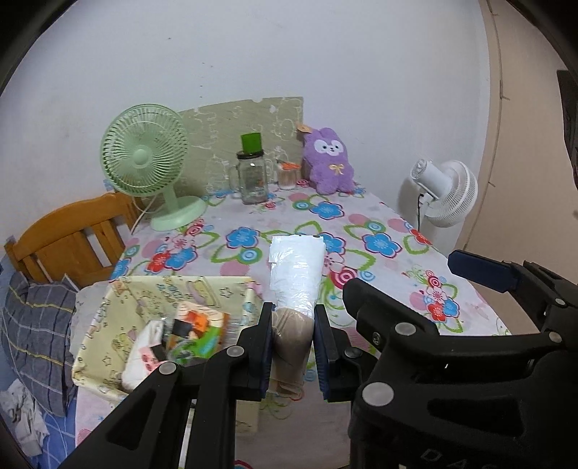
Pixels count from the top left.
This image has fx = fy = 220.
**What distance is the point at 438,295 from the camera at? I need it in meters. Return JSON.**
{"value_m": 0.316}

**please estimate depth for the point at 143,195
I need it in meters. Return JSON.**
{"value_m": 0.428}

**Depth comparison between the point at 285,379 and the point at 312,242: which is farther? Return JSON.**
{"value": "point at 312,242"}

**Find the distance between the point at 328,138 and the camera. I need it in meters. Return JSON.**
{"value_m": 0.617}

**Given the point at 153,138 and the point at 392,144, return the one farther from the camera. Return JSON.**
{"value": "point at 392,144"}

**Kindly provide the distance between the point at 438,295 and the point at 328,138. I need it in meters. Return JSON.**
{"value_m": 0.539}

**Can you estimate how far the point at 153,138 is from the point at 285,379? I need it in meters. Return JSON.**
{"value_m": 0.475}

